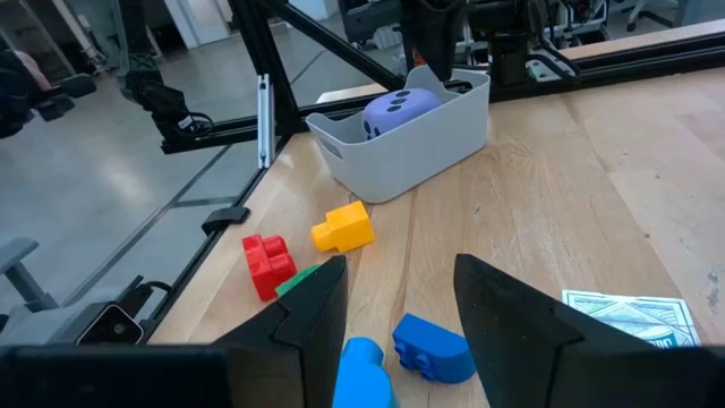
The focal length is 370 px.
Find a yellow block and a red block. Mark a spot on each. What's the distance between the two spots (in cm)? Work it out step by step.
Yellow block: pixel (346, 232), depth ~ 34.7 cm
Red block: pixel (270, 262), depth ~ 32.8 cm
Gap in the image plane ~ 7.2 cm
Depth gap = 34.7 - 32.8 = 1.9 cm
Straight-line distance = sqrt(gap in the image plane**2 + depth gap**2) = sqrt(7.2**2 + 1.9**2) = 7.4 cm
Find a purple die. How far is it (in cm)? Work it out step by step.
Pixel: (399, 107)
Edge pixels: (363, 124), (430, 91)
Apparent size = sqrt((430 - 363)**2 + (124 - 91)**2) = 75 px
True size ~ 8.6 cm
Depth = focal length * true size / apparent size = 370 * 8.6 / 75 = 42.4 cm
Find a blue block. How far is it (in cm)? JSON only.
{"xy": [432, 349], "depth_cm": 22.0}
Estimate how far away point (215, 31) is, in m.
4.92
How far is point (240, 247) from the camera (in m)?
0.41
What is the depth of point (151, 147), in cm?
333.6
